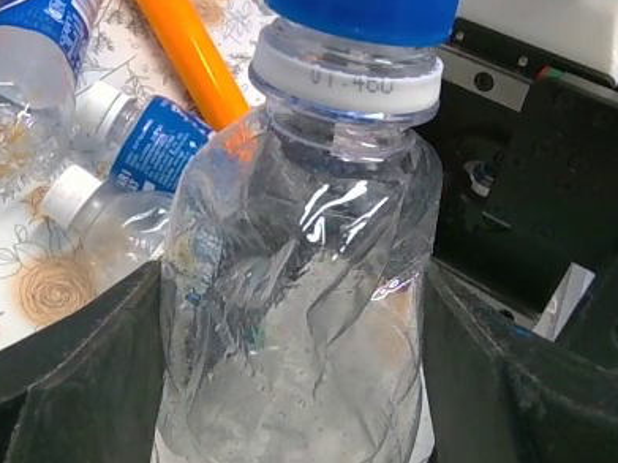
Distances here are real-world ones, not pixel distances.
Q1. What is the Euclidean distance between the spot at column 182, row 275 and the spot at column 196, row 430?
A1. I'd say 3.5 cm.

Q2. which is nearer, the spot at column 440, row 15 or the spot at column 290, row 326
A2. Going with the spot at column 440, row 15.

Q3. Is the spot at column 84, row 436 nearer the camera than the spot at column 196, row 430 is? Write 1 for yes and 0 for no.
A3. 1

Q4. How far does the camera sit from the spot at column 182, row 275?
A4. The spot at column 182, row 275 sits about 12.2 cm away.

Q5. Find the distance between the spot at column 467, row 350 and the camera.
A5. It's 10.6 cm away.

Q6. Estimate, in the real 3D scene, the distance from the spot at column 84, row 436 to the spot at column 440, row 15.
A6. Roughly 8.2 cm in a straight line.

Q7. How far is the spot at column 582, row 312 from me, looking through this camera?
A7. It's roughly 15.7 cm from the lens.

